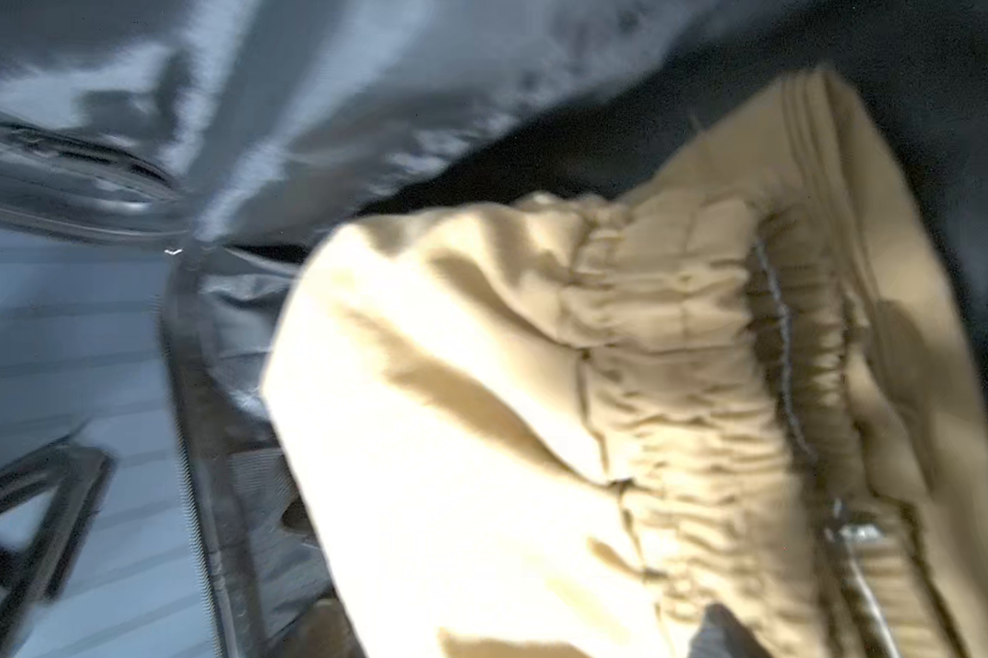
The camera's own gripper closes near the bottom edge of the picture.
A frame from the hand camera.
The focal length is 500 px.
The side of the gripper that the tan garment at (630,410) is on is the right.
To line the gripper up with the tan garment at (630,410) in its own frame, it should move 0.025 metres to the right and 0.028 metres up.
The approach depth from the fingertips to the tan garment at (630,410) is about 0.029 metres.
